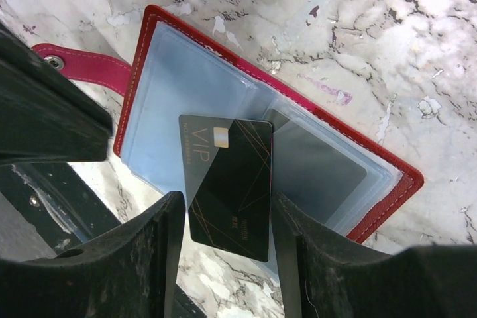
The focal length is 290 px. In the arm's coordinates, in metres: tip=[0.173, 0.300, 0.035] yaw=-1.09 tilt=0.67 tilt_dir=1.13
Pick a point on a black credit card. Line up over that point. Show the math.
Black credit card: pixel (229, 189)
Where the gripper would land: (236, 188)
Gap right in the picture ≈ -0.004 m
Gap up in the picture ≈ -0.001 m
Picture right, in the arm's axes = (cos(yaw), sin(yaw)) = (cos(-1.09), sin(-1.09)) = (0.462, -0.887)
Picture up, in the arm's axes = (-sin(yaw), cos(yaw)) = (0.887, 0.462)
Move = gap right × picture right + gap up × picture up = -0.004 × (0.462, -0.887) + (-0.001) × (0.887, 0.462) = (-0.003, 0.003) m
Goal = tip + move = (0.173, 0.300) + (-0.003, 0.003) = (0.170, 0.303) m
Length of the move = √((-0.003)² + 0.003²) = 0.004 m
Lined up already (within 0.02 m)? 0.004 < 0.02, so yes
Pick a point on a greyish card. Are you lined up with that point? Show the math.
Greyish card: pixel (321, 172)
Where the gripper would land: (236, 188)
Gap right in the picture ≈ 0.045 m
Gap up in the picture ≈ 0.016 m
Picture right, in the arm's axes = (cos(yaw), sin(yaw)) = (cos(-1.09), sin(-1.09)) = (0.462, -0.887)
Picture up, in the arm's axes = (-sin(yaw), cos(yaw)) = (0.887, 0.462)
Move = gap right × picture right + gap up × picture up = 0.045 × (0.462, -0.887) + 0.016 × (0.887, 0.462) = (0.035, -0.033) m
Goal = tip + move = (0.173, 0.300) + (0.035, -0.033) = (0.208, 0.267) m
Length of the move = √(0.035² + (-0.033)²) = 0.048 m
Lined up (within 0.02 m)? 0.048 ≥ 0.02, so no
